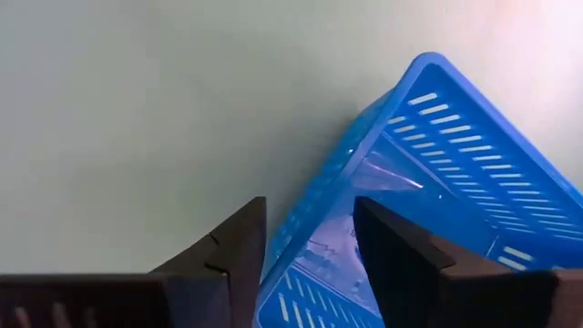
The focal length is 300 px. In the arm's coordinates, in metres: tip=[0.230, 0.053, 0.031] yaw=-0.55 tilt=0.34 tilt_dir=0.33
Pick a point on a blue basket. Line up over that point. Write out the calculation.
Blue basket: pixel (432, 155)
Going straight down, the gripper lands at: (318, 214)
Error right in the image ≈ 0.073 m
Error up in the image ≈ 0.018 m
Image right, in the arm's axes = (cos(yaw), sin(yaw)) = (cos(-0.55), sin(-0.55)) = (0.853, -0.523)
Image up, in the arm's axes = (-sin(yaw), cos(yaw)) = (0.523, 0.853)
Move = error right × image right + error up × image up = 0.073 × (0.853, -0.523) + 0.018 × (0.523, 0.853) = (0.072, -0.023) m
Goal = tip + move = (0.230, 0.053) + (0.072, -0.023) = (0.302, 0.030) m
Distance to move = √(0.072² + (-0.023)²) = 0.076 m
Lined up already (within 0.02 m)? 0.076 ≥ 0.02, so no
